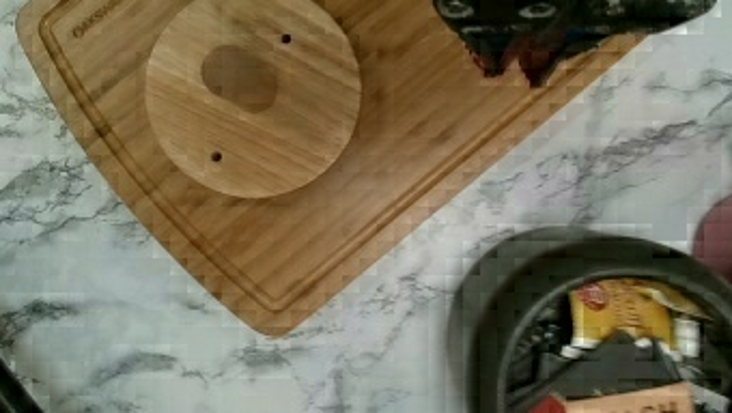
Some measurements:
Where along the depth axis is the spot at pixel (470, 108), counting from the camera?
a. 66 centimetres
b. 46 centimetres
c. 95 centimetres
b
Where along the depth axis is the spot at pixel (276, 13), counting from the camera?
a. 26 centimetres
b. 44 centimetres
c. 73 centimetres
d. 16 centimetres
b
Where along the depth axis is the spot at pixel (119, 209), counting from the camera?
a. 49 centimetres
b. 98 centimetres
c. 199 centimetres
a
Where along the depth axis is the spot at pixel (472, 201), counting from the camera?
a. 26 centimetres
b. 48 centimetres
b
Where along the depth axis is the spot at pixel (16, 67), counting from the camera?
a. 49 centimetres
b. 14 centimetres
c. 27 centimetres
a
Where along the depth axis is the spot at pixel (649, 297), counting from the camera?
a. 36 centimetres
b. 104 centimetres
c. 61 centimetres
a
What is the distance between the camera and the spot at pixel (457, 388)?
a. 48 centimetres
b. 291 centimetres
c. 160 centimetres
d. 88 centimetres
a
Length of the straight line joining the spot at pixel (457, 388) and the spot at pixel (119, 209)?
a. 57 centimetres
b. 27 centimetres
b
